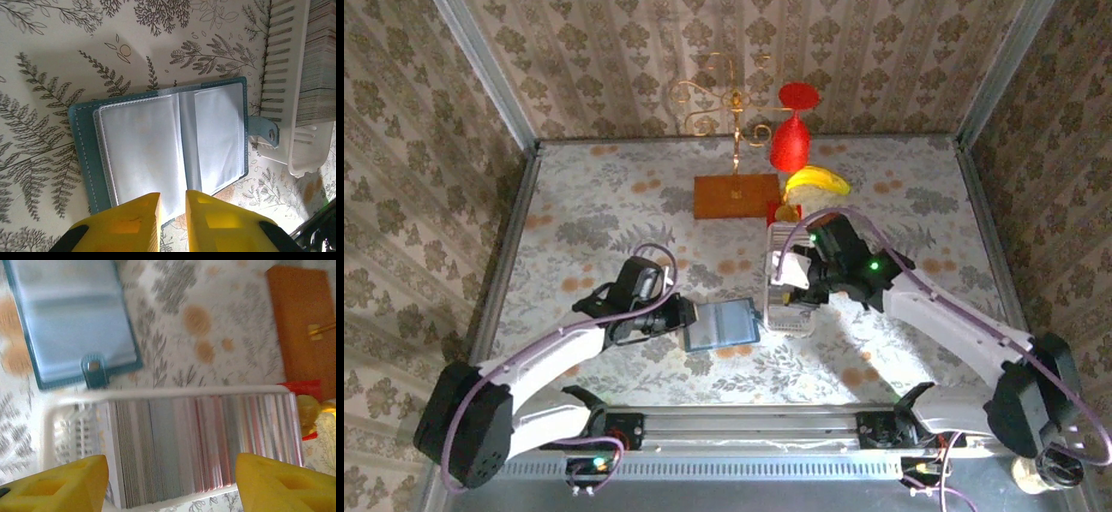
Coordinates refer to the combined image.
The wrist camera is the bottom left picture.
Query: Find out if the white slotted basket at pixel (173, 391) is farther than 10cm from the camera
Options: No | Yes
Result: Yes
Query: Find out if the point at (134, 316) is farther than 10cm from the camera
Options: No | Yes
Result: Yes
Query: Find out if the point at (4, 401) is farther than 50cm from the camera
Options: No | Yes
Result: No
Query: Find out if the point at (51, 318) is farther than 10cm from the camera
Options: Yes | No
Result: Yes
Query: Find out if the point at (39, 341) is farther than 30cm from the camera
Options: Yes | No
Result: No
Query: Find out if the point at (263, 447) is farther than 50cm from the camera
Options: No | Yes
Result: No
